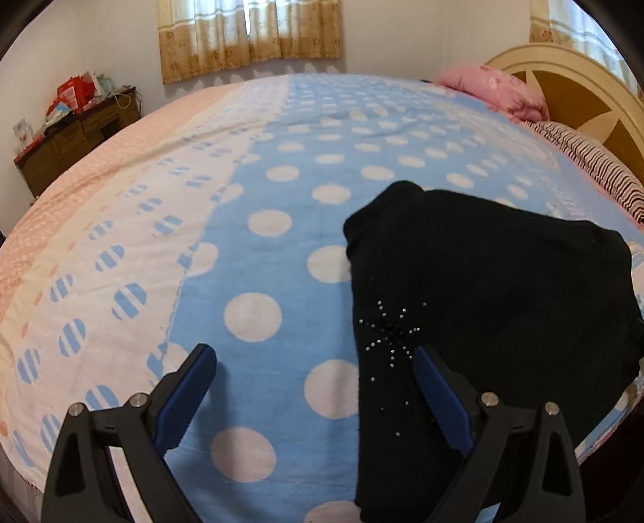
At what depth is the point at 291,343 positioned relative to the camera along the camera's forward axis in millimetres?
120

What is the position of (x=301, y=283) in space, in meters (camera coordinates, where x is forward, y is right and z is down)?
(0.143, -0.012, 0.012)

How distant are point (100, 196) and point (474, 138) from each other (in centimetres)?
58.2

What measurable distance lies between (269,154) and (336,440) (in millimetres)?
266

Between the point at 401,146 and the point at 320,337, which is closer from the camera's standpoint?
the point at 320,337

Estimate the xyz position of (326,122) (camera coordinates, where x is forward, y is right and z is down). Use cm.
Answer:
(34.8, 0.8, -21.3)

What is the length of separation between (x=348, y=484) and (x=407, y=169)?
259 mm

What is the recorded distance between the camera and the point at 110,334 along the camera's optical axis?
110 millimetres

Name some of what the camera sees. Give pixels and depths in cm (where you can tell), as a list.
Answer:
- bed cover (277, 193): 20.2 cm
- black pants (485, 293)
- brown dresser (74, 139)
- curtains (248, 31)
- headboard (585, 89)
- striped pillow (589, 168)

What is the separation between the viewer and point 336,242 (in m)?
0.164

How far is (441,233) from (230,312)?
0.116m

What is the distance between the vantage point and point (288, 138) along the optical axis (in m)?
0.296

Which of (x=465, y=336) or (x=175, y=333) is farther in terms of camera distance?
(x=175, y=333)

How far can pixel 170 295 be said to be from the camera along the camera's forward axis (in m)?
0.133

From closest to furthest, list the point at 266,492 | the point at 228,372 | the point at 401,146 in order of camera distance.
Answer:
the point at 266,492, the point at 228,372, the point at 401,146

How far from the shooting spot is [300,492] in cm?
7.6

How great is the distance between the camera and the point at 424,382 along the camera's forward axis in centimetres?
9.0

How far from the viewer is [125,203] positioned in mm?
209
